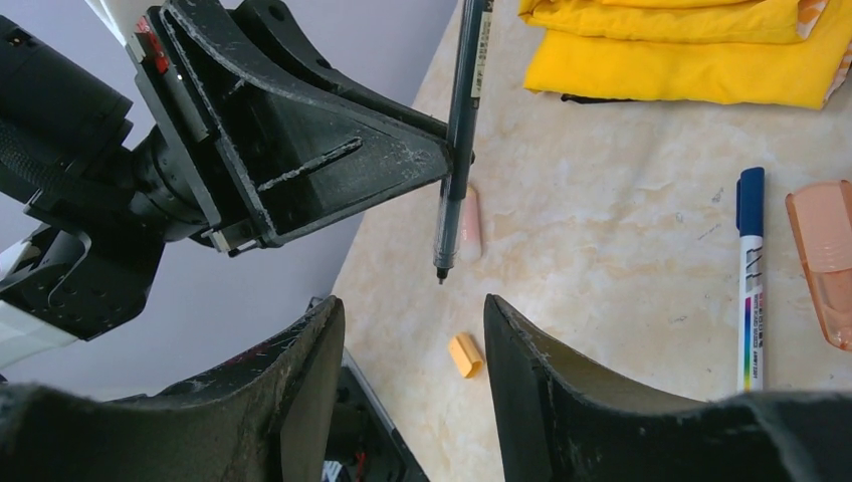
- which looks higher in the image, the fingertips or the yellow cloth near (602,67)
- In the image, the yellow cloth near (602,67) appears higher than the fingertips.
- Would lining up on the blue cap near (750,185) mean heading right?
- Yes.
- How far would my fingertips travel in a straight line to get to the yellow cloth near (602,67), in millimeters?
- The yellow cloth near (602,67) is 289 millimeters away.
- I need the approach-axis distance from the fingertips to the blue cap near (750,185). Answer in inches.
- That'd be 4.2 inches.
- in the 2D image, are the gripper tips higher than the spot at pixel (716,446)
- Yes.
